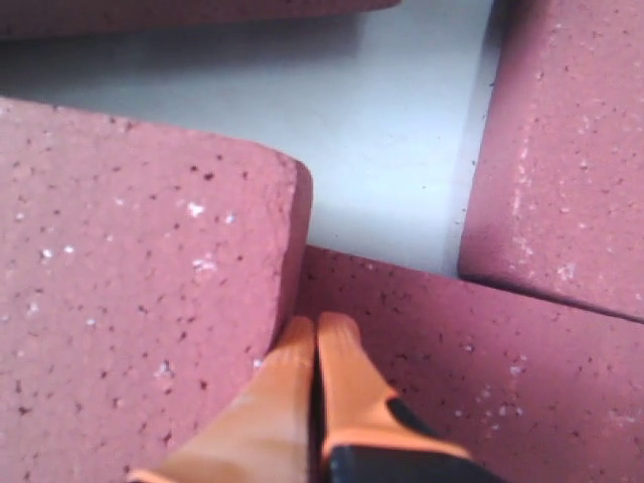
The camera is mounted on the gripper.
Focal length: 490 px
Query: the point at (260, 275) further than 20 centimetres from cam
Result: No
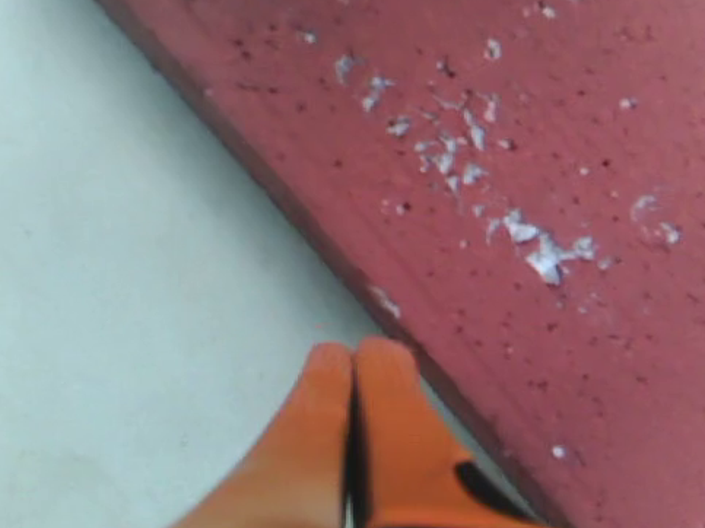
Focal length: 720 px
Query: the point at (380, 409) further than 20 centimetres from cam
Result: No
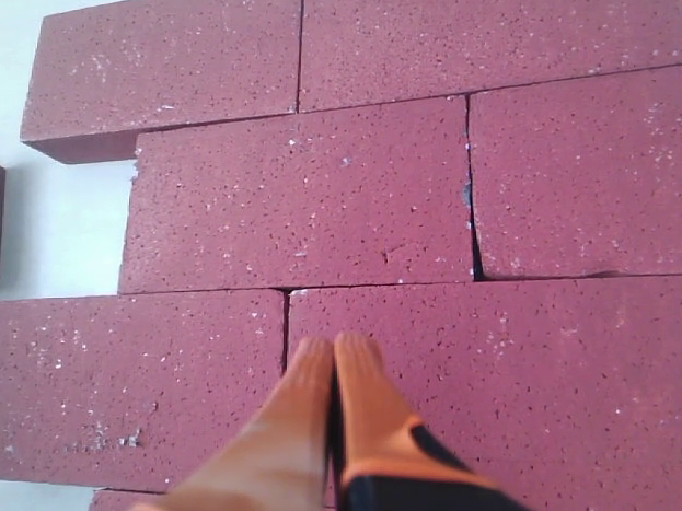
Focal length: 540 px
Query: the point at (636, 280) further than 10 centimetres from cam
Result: Yes
